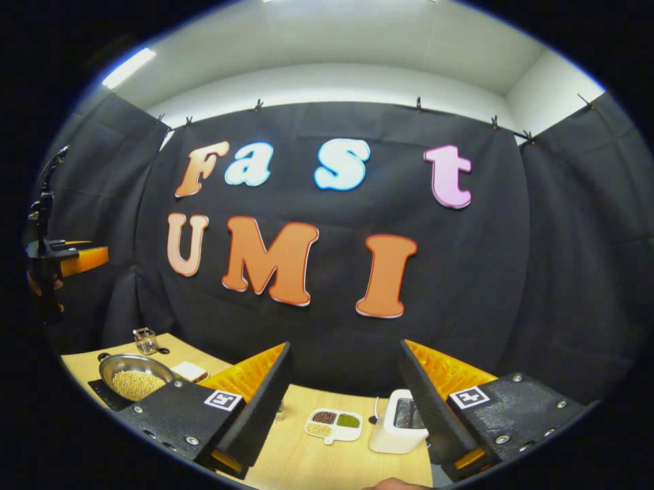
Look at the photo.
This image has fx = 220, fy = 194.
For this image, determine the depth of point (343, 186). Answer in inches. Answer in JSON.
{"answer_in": 22.2}

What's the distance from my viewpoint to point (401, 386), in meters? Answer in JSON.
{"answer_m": 0.491}

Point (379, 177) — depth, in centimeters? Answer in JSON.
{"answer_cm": 54.9}

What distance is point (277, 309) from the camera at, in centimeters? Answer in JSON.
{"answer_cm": 60.5}

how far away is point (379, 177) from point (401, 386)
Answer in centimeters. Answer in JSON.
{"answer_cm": 69.0}

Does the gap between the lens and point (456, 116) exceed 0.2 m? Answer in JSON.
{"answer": true}

